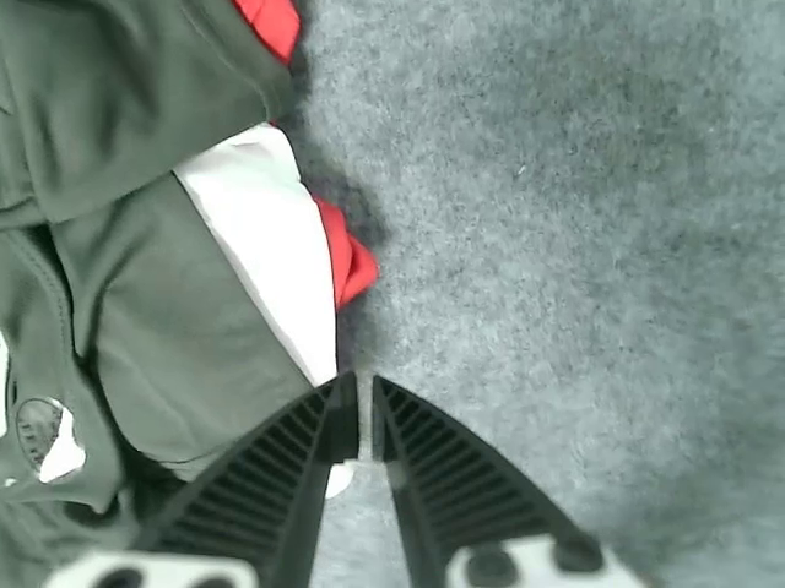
Question: Please estimate the real-world length of the white shirt at (277,259), taking its longest visible dimension. (Unit: inches) Reply in plain English.
Answer: The longest measurement of the white shirt at (277,259) is around 2.7 in.

Question: Is the white shirt at (277,259)'s width bigger than 2 in? (Y/N)
Answer: N.

Question: Checking: how far is the red shirt at (350,263) from my camera right now (inches)? Reply in plain English.
Answer: Seen from the camera, the red shirt at (350,263) lies at a depth of 7.2 in.

Question: Compute the norm of the vector from the white shirt at (277,259) to the dark green shirt at (160,331). (Unit: inches) Reply in plain English.
Answer: The 3D distance between the white shirt at (277,259) and the dark green shirt at (160,331) comes to 1.7 in.

